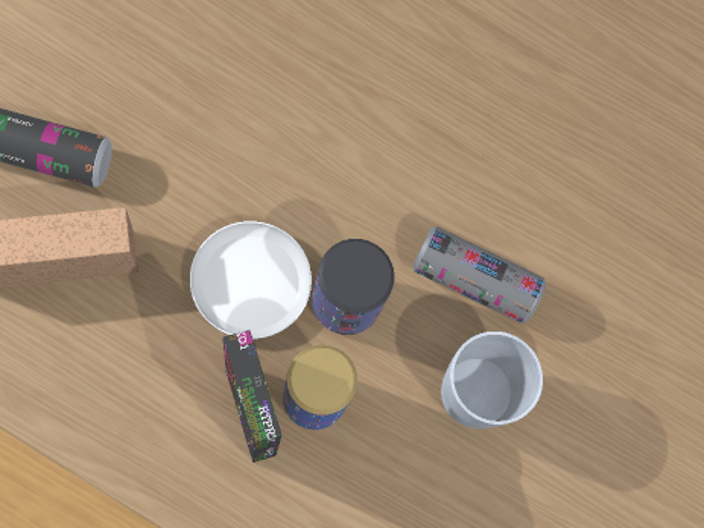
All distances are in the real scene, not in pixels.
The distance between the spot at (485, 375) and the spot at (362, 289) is 18.5 cm.
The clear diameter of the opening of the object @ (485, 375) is 8.5 cm.
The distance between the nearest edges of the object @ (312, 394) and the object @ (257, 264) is 4.3 cm.
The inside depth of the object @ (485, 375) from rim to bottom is 8.9 cm.
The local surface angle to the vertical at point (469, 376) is 90 degrees.
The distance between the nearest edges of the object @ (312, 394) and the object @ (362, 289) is 3.9 cm.
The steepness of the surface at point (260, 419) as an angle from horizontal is 0 degrees.
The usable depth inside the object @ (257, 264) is 1.4 cm.
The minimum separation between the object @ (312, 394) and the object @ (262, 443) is 2.2 cm.
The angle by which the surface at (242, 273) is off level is 0 degrees.
